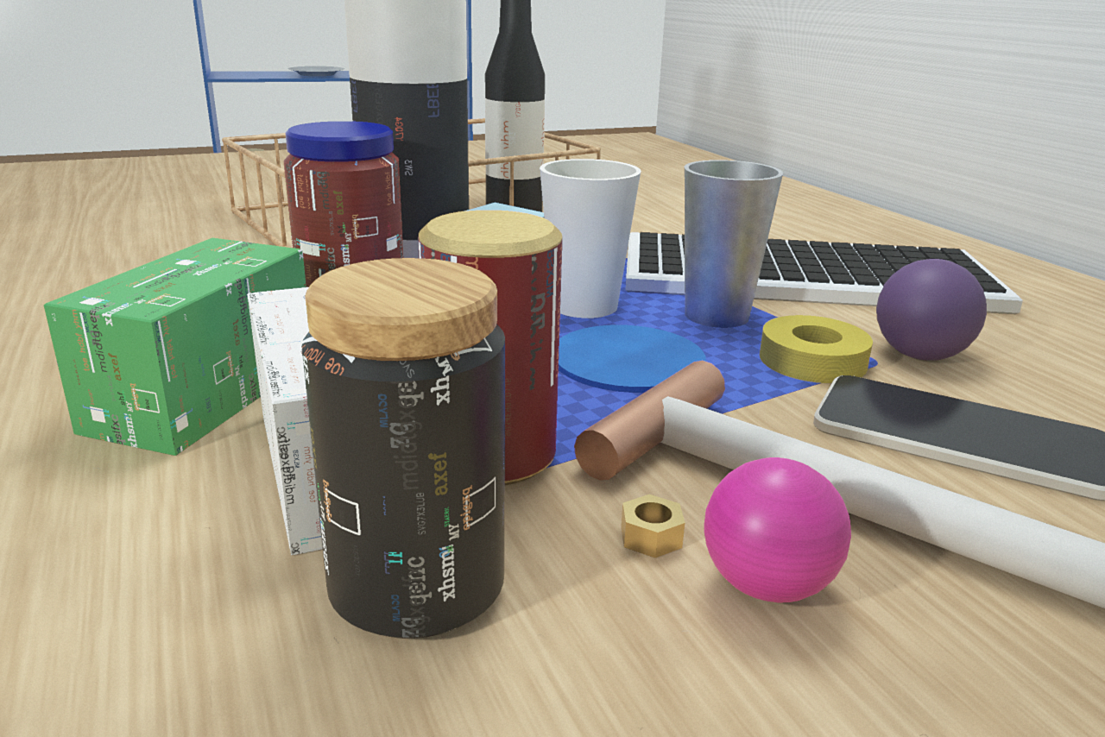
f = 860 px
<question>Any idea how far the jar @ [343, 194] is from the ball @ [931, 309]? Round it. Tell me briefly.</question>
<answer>The ball @ [931, 309] lies at a distance from the jar @ [343, 194] of about 15 in.</answer>
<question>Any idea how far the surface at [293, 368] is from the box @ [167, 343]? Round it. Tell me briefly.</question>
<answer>The box @ [167, 343] lies at a distance from the surface at [293, 368] of about 4 in.</answer>
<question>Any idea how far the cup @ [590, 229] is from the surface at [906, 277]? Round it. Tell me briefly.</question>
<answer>The surface at [906, 277] lies at a distance from the cup @ [590, 229] of about 8 in.</answer>
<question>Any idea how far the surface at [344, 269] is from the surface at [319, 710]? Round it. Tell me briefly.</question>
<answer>The surface at [319, 710] lies at a distance from the surface at [344, 269] of about 6 in.</answer>
